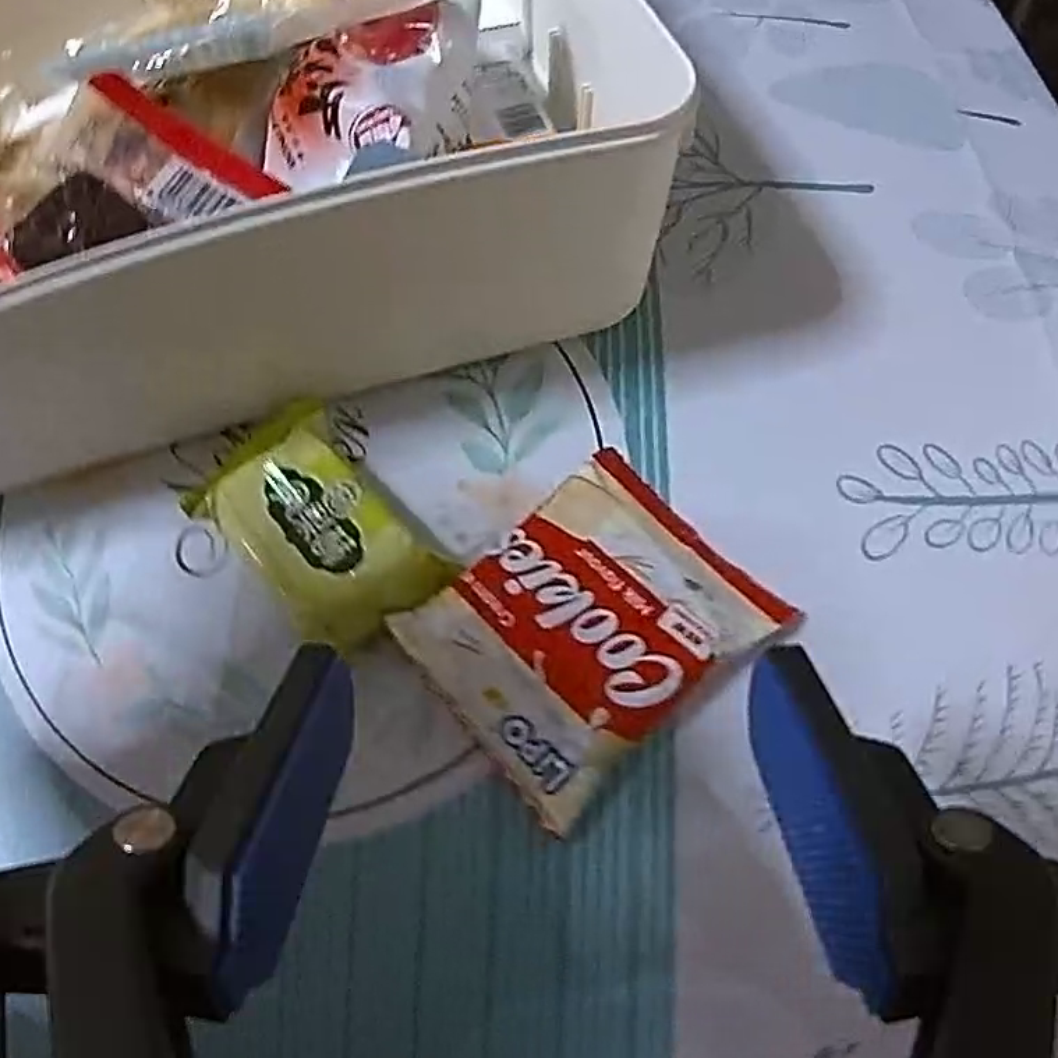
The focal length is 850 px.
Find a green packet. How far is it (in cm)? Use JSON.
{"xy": [333, 547], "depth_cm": 21.3}
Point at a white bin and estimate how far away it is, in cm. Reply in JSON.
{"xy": [418, 269], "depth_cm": 21.0}
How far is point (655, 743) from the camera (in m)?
0.203
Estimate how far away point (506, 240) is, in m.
0.208
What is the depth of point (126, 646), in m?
0.216
